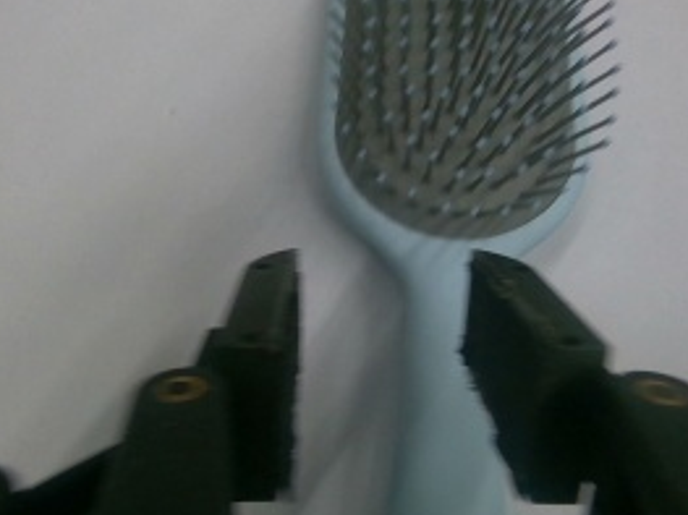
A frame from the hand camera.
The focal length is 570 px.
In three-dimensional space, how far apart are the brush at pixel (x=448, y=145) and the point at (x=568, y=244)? 0.046 m
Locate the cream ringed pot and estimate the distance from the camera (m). cream ringed pot not found
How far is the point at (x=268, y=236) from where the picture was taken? 0.160 m
